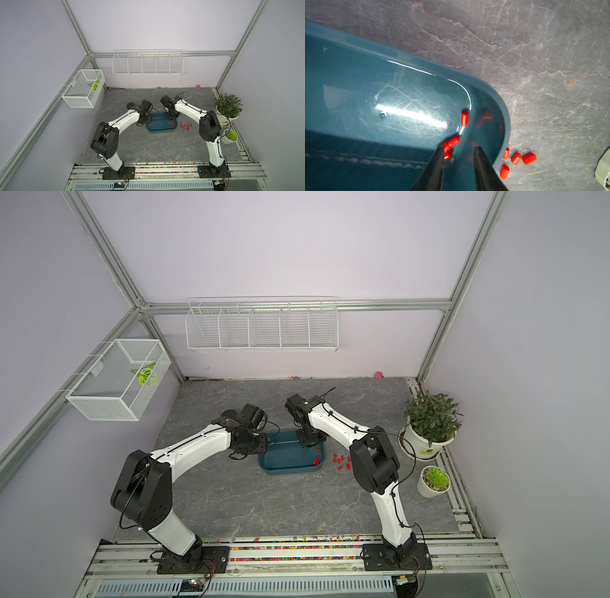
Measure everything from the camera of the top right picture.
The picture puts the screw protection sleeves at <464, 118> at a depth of 14 cm.
